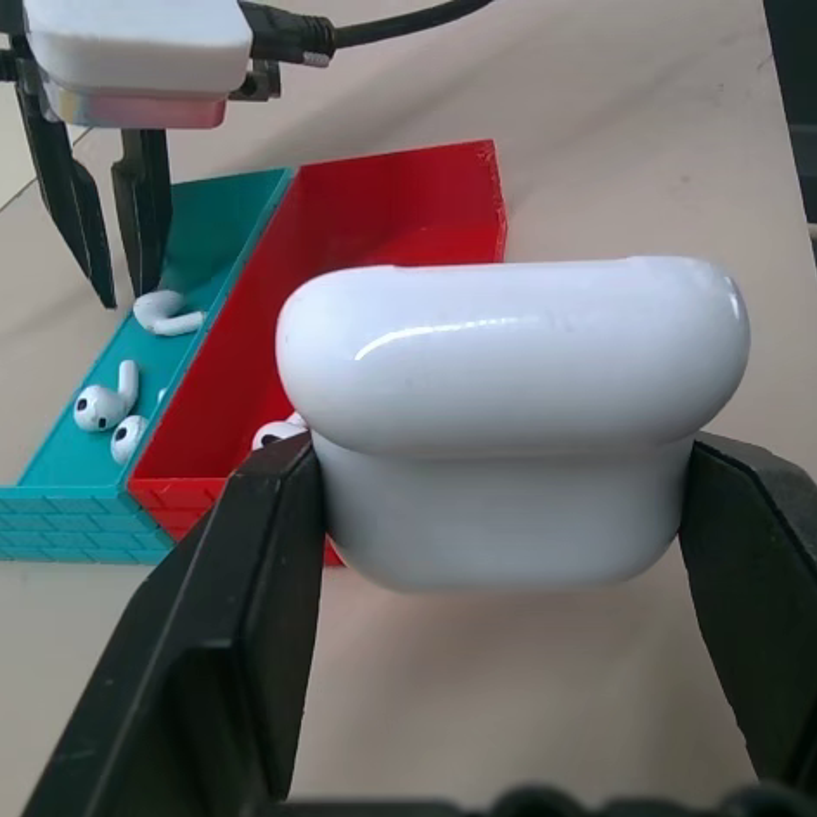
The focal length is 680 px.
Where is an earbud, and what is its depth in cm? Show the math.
Pixel: (99, 407)
Opposite edges: (76, 424), (138, 379)
Size in the image = √((138 - 76)² + (424 - 379)²) = 77 px
True size ≈ 2.3 cm
Distance = focal length · true size / size in the image = 680 · 2.3 / 77 = 20.3 cm
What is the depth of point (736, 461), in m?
0.081
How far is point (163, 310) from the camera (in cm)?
23.5
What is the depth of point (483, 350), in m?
0.073
